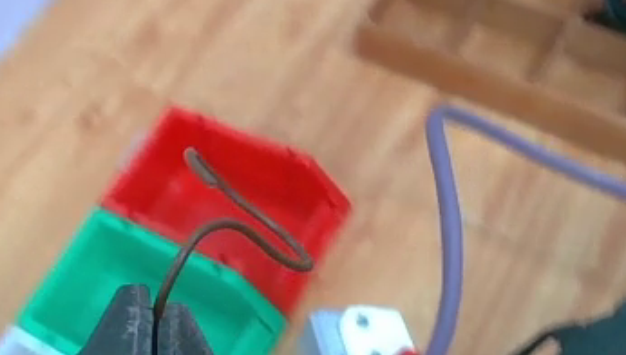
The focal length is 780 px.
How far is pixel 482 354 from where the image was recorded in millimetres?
657

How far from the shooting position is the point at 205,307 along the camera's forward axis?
0.64 m

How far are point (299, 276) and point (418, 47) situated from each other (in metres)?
0.25

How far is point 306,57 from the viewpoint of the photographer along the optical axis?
0.83 metres

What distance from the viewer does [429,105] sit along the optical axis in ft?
2.59

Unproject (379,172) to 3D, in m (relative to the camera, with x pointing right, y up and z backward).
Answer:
(0.057, 0.003, -0.749)

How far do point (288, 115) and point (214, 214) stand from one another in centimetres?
13.2

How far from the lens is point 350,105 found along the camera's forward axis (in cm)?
79.2

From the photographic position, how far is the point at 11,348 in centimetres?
58.0

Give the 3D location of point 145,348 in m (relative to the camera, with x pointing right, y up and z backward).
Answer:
(-0.024, -0.024, -0.109)

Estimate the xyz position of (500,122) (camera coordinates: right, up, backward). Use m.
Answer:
(0.170, 0.051, -0.783)

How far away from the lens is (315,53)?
2.715 feet

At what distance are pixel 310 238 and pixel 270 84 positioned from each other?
7.80 inches

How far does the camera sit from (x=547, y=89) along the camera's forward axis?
74.5 cm

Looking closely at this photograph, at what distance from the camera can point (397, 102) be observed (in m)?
0.79

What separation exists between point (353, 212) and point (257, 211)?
0.287 feet

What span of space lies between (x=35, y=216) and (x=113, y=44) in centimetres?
22.2

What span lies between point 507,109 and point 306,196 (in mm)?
212
